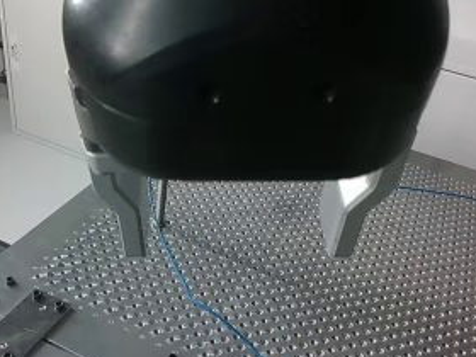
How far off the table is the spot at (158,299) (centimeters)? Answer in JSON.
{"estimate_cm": 0.0}
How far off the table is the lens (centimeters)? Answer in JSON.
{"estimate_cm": 45.1}
